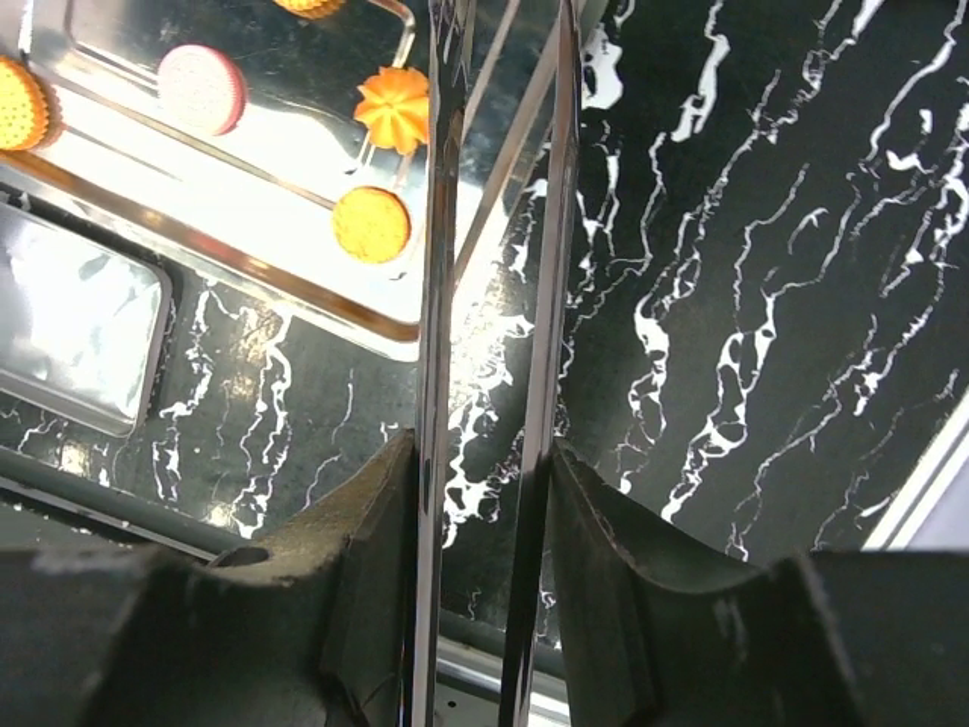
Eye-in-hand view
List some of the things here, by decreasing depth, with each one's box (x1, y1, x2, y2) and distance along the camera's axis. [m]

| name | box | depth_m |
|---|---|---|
| metal baking tray | [0, 204, 171, 436] | 0.370 |
| metal baking tray | [0, 0, 556, 360] | 0.339 |
| orange star-shaped piece | [354, 68, 430, 156] | 0.302 |

